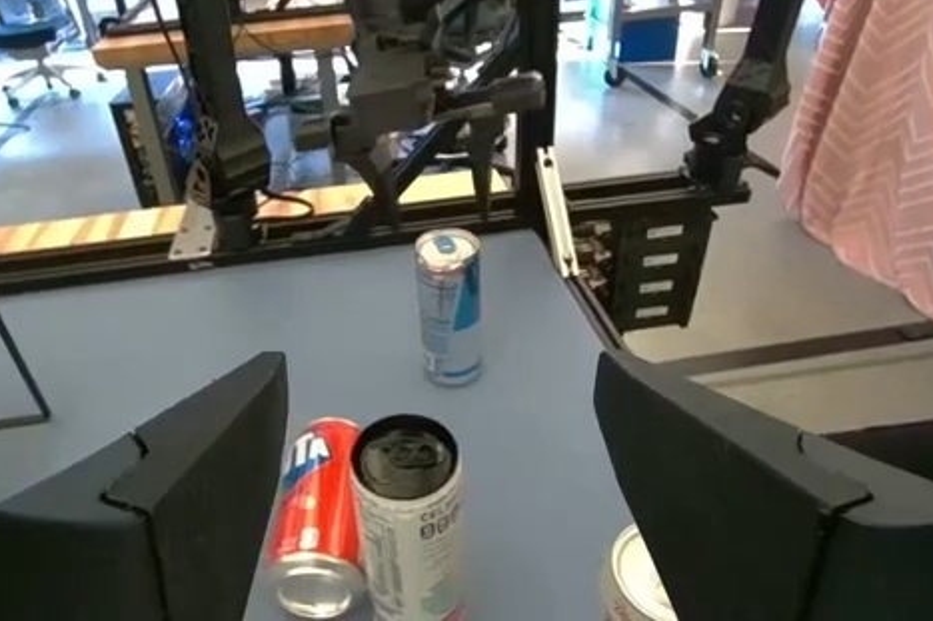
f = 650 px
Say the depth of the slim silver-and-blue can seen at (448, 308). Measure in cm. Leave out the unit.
52.6
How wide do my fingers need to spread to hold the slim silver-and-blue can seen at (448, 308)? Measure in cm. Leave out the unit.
5.1
